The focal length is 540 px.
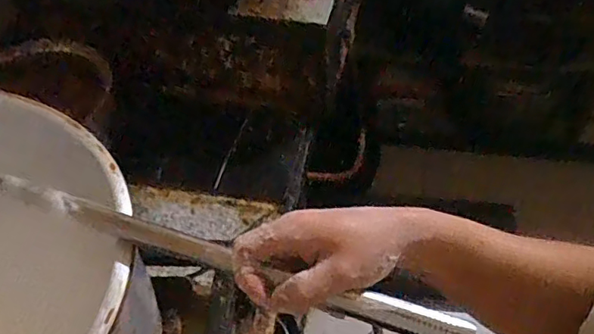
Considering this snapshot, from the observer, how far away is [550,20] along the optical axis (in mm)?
1303

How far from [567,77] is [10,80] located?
1.355 metres

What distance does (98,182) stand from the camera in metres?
0.466

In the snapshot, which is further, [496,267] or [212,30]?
[212,30]

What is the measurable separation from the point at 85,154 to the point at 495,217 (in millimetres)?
1571

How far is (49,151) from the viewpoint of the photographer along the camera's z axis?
48.2 cm

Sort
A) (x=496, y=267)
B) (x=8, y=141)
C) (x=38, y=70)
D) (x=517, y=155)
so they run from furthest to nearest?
(x=517, y=155)
(x=38, y=70)
(x=8, y=141)
(x=496, y=267)

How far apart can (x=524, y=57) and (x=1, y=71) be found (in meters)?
1.219

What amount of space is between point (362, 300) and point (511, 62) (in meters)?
1.295

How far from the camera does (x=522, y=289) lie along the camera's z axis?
1.371ft

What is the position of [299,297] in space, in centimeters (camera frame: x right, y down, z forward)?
(0.2, 8.9, 36.1)

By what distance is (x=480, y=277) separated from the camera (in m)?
0.417

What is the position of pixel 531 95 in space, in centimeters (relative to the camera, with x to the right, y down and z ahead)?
(69.3, -20.3, 160.7)

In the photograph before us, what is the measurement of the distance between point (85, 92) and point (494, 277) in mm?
800

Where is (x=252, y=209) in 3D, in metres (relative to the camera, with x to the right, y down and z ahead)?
(-0.073, 0.074, 0.908)

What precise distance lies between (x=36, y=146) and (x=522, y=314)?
0.437m

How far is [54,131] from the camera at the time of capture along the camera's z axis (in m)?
0.481

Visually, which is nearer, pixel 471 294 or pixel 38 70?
pixel 471 294

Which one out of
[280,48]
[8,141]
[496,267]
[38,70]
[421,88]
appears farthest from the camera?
[421,88]

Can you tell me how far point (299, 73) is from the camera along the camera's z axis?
3.834 ft

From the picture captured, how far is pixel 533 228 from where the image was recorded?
190.7 centimetres

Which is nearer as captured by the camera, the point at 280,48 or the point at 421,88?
the point at 280,48

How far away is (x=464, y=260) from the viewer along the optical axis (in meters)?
0.408
